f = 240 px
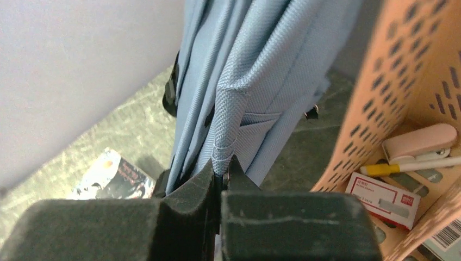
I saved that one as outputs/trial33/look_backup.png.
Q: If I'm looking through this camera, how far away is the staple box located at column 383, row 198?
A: 25.8 cm
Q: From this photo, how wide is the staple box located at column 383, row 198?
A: 3.8 cm
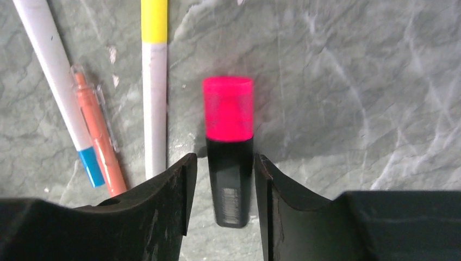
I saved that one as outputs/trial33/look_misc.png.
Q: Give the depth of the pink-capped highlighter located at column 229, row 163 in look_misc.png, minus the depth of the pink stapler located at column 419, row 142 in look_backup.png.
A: -11.9 cm
